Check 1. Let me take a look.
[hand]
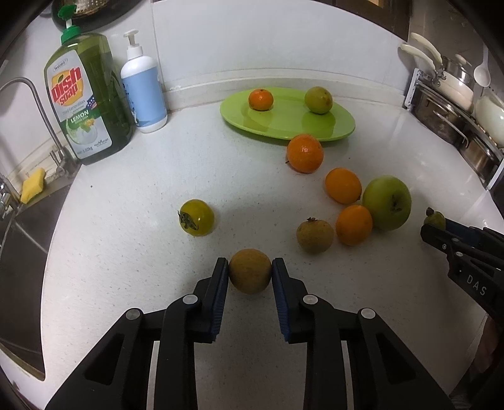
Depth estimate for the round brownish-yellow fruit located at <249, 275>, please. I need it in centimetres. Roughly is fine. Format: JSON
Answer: {"value_cm": 11}
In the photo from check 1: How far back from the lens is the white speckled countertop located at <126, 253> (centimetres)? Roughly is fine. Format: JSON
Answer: {"value_cm": 15}
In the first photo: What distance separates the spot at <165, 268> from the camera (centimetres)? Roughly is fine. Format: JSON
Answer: {"value_cm": 14}
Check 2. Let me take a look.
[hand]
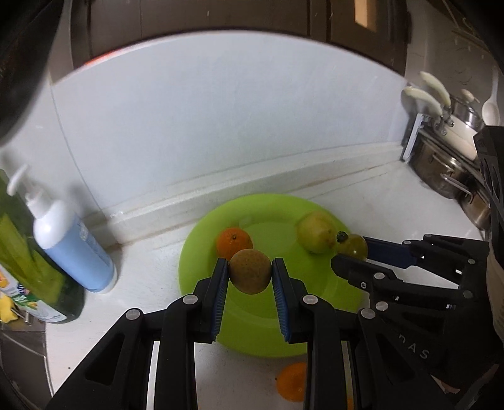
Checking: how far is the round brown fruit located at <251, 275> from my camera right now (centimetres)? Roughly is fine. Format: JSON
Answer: {"value_cm": 11}
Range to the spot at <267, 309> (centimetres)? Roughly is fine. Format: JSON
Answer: {"value_cm": 19}
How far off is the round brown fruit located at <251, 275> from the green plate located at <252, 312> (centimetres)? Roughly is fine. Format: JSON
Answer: {"value_cm": 10}
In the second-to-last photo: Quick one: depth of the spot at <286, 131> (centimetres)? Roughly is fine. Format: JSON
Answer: {"value_cm": 24}
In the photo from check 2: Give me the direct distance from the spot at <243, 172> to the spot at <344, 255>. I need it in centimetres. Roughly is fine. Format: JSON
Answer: {"value_cm": 19}
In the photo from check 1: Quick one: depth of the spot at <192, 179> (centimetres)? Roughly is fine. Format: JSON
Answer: {"value_cm": 20}
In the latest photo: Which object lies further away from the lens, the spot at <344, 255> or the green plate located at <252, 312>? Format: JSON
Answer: {"value": "green plate located at <252, 312>"}
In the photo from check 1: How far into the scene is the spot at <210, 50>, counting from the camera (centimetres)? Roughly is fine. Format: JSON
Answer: {"value_cm": 26}
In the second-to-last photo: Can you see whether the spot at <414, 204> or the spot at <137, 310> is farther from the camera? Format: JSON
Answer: {"value": "spot at <414, 204>"}
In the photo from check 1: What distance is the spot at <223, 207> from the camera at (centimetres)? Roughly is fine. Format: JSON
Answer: {"value_cm": 18}
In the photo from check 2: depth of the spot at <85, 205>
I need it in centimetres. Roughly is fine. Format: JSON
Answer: {"value_cm": 20}
